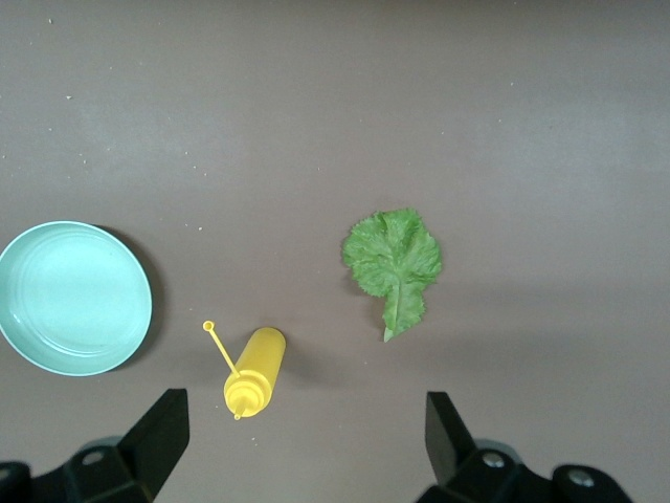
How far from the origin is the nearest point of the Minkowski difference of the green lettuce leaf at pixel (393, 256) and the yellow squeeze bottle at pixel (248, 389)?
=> 11.1 cm
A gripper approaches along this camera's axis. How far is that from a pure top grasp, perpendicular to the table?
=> 7 degrees
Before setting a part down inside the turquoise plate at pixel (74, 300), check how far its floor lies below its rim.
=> 1.8 cm
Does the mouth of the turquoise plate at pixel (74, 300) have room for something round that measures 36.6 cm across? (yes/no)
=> no
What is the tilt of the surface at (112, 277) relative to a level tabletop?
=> 2 degrees
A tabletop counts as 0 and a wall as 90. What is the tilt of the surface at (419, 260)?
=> 6 degrees
